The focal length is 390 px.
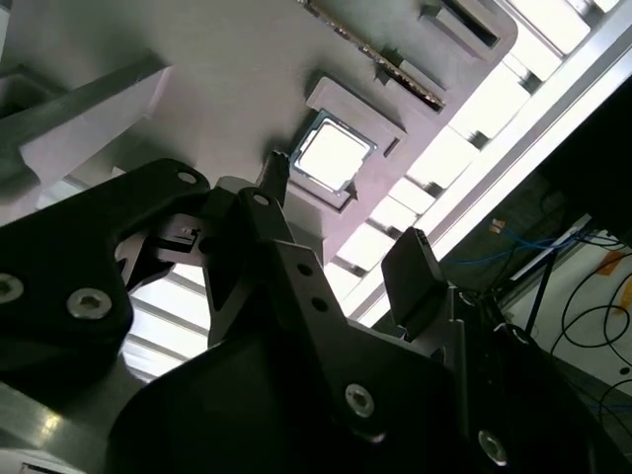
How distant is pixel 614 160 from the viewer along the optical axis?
949 millimetres

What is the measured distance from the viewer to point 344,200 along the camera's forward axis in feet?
0.775

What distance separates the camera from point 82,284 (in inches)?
2.57

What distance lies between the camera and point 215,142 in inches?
8.88

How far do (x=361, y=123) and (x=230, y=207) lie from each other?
122mm

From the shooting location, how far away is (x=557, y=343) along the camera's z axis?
1.357m

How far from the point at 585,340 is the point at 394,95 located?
1.521 meters

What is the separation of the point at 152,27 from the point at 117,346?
0.185 meters

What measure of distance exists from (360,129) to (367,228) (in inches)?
2.99

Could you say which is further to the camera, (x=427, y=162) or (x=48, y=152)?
(x=427, y=162)

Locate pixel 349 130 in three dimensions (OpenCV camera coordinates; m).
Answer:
(0.018, -0.056, 0.210)

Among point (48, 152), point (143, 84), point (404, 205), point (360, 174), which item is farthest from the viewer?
point (404, 205)

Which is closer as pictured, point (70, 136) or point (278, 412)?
point (278, 412)

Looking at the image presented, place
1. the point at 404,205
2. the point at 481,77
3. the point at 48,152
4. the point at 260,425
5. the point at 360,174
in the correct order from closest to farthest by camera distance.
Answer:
the point at 260,425 → the point at 48,152 → the point at 481,77 → the point at 360,174 → the point at 404,205

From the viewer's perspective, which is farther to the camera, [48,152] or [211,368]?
[48,152]

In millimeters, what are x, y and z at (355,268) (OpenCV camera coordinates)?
(29, 24, 287)

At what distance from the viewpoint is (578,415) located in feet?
0.291

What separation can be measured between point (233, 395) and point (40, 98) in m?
0.216

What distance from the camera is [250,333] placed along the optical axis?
0.077m

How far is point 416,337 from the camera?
12.5 cm

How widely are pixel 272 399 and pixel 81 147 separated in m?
0.126

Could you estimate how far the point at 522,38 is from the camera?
20.3 cm

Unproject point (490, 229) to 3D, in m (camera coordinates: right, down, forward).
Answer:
(0.567, -0.017, 1.259)
